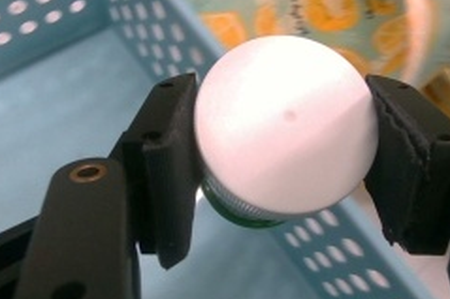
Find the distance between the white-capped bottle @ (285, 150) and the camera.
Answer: 3.1 in.
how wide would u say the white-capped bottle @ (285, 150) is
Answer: 1.5 in.
